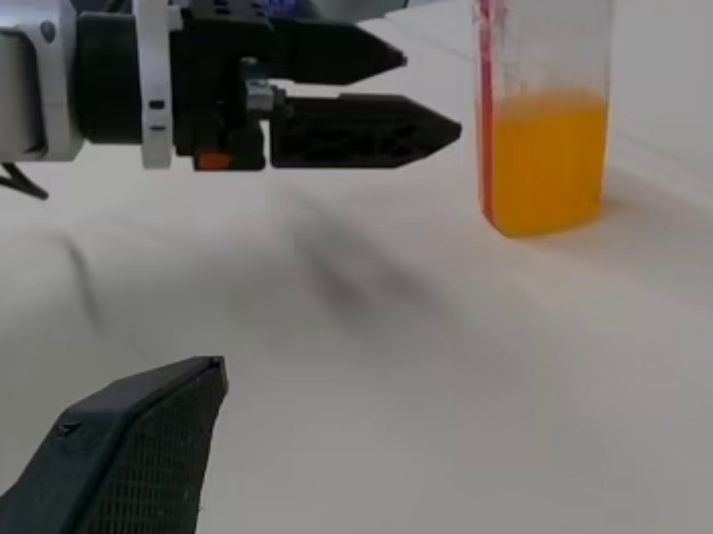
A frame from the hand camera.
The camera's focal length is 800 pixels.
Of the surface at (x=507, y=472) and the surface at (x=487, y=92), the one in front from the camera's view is the surface at (x=507, y=472).
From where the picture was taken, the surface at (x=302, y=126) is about 313 mm away.
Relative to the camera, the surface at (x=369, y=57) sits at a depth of 346 mm.
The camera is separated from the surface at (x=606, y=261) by 354 mm.
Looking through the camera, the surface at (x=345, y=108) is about 319 mm away.
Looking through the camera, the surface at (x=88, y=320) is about 356 mm away.
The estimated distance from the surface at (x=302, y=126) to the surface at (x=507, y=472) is 152 mm.
